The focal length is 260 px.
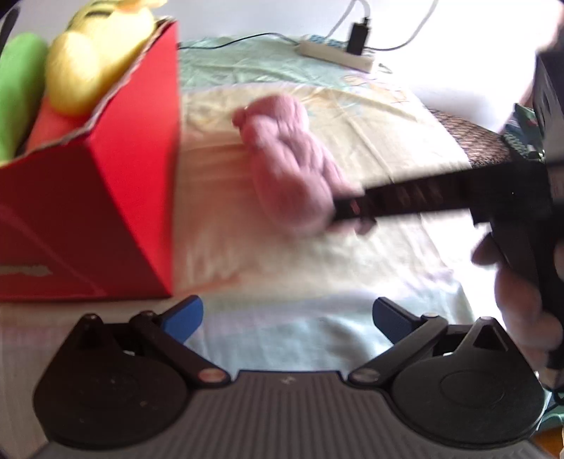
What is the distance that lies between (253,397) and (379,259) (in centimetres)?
17.2

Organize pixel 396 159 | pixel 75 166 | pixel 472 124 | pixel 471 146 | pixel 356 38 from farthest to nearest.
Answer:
pixel 472 124
pixel 471 146
pixel 356 38
pixel 396 159
pixel 75 166

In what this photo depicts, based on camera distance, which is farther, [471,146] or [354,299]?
[471,146]

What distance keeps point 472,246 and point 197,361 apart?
0.274 meters

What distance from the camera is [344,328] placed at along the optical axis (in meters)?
0.167

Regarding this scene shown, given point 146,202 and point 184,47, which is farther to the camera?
point 184,47

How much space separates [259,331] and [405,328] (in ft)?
0.304

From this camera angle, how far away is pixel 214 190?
0.216m

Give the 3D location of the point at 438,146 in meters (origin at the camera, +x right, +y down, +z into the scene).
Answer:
(0.218, -0.130, 0.329)

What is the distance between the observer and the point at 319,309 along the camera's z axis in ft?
0.566

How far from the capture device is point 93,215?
82mm

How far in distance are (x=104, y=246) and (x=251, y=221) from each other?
0.120m

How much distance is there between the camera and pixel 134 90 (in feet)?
0.296

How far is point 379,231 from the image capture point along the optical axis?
219 mm

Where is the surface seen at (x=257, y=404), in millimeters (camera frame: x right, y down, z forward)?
(-7, 38, 49)

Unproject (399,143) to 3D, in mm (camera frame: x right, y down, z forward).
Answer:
(142, -118, 307)

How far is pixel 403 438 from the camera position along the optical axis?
0.120 feet

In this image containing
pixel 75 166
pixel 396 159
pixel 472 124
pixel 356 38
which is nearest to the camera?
pixel 75 166

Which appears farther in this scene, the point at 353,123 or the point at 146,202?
the point at 353,123

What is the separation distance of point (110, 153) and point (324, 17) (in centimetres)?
65.5

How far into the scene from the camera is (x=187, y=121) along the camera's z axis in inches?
10.48

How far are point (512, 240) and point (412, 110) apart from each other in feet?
1.206

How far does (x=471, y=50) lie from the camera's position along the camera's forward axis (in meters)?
0.553
